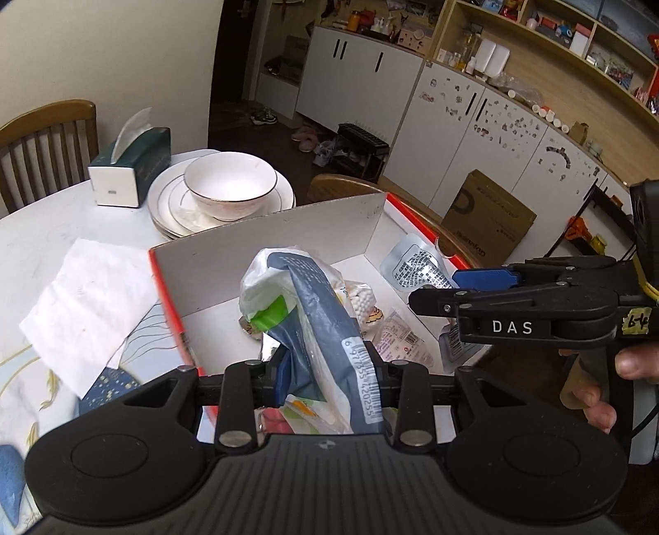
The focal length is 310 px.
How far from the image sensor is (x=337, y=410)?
104 millimetres

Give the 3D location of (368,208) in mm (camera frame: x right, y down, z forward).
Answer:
(50, -80, 366)

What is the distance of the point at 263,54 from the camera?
7.657 ft

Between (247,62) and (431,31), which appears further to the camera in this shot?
(247,62)

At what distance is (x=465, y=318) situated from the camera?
0.478ft

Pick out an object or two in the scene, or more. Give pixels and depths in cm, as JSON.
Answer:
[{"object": "paper napkin", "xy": [90, 300], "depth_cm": 28.1}, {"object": "white bowl", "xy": [228, 181], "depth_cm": 38.1}, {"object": "tissue box", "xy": [132, 169], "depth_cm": 34.8}]

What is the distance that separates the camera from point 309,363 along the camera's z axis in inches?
4.65

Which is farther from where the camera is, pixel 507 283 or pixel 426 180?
pixel 426 180

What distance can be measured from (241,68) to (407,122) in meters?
1.833

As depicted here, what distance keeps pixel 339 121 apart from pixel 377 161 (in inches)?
18.11

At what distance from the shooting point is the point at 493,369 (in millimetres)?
1312

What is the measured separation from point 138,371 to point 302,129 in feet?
8.106

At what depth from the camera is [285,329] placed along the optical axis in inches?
4.94

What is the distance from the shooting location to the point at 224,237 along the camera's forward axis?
26.8 cm

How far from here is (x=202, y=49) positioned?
0.877 meters

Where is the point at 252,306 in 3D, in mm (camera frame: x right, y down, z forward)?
(-32, 14, 129)

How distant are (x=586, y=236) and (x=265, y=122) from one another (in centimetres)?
251.7

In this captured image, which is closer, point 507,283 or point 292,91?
point 507,283
